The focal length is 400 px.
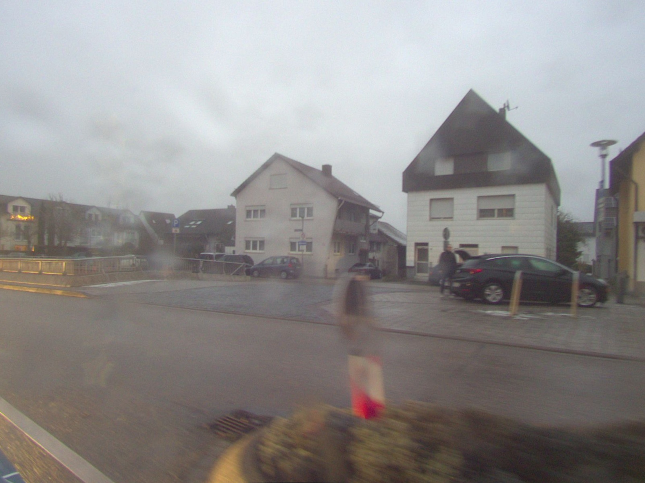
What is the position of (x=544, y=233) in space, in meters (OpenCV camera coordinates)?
(13.29, -0.48, 25.07)

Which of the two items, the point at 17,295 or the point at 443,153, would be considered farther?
the point at 443,153

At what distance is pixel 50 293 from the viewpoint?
13.3 m

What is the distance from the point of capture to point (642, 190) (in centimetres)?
2150

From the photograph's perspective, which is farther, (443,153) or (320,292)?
(443,153)

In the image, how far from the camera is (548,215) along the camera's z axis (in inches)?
997

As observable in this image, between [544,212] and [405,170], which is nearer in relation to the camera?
[544,212]

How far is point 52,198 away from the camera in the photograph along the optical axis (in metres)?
54.3

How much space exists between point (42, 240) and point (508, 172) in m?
56.5

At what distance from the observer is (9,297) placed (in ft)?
40.2

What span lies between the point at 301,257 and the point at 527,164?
56.1 ft

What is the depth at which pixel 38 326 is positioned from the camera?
750cm

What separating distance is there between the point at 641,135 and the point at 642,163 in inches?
55.2

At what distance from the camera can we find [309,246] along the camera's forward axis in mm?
32968

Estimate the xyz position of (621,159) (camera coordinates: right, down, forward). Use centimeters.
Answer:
(1549, -417, 2194)

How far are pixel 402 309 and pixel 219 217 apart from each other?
4777 cm

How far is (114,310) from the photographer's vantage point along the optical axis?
31.6 feet

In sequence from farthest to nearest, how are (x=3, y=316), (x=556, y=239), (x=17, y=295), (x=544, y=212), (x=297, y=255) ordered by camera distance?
(x=556, y=239)
(x=297, y=255)
(x=544, y=212)
(x=17, y=295)
(x=3, y=316)

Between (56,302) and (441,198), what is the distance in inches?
943

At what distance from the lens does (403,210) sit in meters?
29.4

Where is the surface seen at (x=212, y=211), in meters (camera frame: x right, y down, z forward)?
(-16.21, -4.26, 58.23)

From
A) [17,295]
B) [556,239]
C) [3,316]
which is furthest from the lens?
[556,239]

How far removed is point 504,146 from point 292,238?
16688mm
